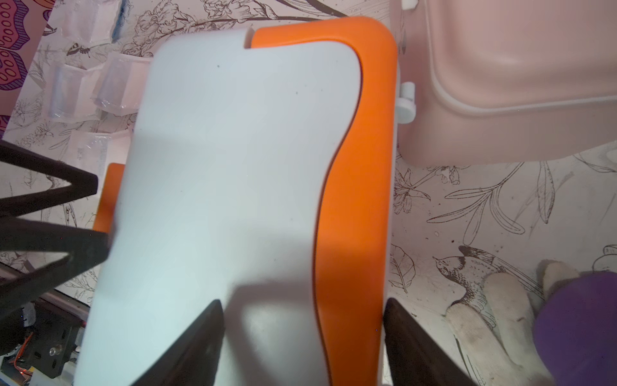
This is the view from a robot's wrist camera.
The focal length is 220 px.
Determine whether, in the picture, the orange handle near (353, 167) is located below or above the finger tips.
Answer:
above
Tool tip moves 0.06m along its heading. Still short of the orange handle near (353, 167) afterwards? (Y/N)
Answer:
N
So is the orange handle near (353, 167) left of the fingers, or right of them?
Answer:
right
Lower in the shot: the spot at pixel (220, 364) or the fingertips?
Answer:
the spot at pixel (220, 364)
